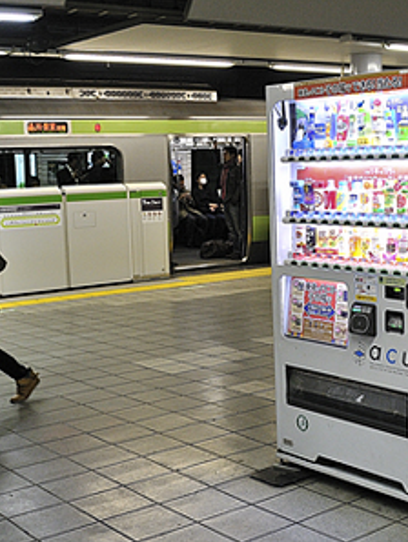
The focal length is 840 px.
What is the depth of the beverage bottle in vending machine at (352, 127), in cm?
448.4
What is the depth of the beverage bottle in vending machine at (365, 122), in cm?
442.6
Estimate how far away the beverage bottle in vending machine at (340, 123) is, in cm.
453.5
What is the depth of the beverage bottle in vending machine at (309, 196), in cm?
473.0
